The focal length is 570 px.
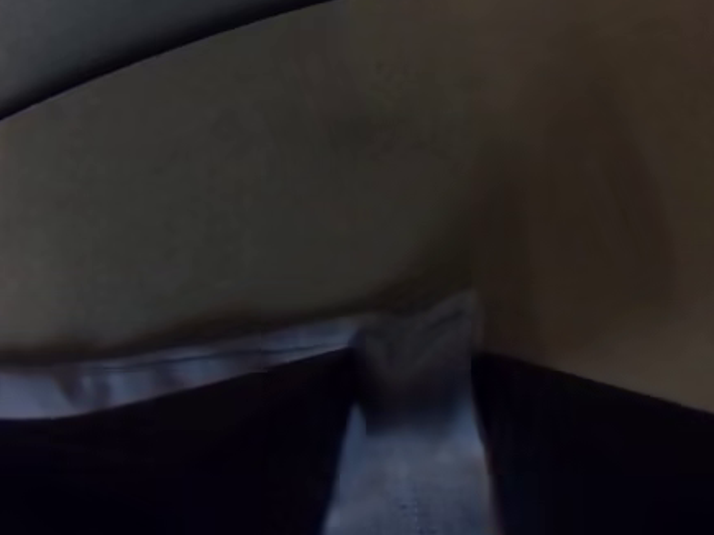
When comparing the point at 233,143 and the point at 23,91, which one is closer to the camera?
the point at 233,143

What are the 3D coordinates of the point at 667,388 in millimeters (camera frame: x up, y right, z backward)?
(-28, 67, -108)

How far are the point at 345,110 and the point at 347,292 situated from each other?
0.140ft

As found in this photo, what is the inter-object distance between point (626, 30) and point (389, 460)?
115 millimetres

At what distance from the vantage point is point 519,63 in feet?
0.404

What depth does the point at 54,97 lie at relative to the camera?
148 mm

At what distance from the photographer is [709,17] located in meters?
0.115

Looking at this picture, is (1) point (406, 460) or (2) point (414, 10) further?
(2) point (414, 10)

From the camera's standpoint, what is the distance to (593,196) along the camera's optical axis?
0.382ft

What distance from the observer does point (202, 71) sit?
0.138 metres

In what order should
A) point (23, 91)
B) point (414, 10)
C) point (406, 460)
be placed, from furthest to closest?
point (23, 91) > point (414, 10) > point (406, 460)

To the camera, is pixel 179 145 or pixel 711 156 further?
pixel 179 145

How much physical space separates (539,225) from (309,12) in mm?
79

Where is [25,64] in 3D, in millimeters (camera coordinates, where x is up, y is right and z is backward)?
(62, -110, -152)

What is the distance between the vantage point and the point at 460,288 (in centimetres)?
11.9

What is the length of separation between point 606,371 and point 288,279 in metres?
0.073

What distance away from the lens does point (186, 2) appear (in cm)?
14.3

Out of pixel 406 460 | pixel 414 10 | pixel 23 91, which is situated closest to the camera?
pixel 406 460

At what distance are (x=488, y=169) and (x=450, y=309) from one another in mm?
32

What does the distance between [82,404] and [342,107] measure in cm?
10.1

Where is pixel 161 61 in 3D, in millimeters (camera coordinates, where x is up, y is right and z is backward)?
(55, -55, -141)

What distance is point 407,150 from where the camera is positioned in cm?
12.5

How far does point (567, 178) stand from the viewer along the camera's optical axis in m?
0.118
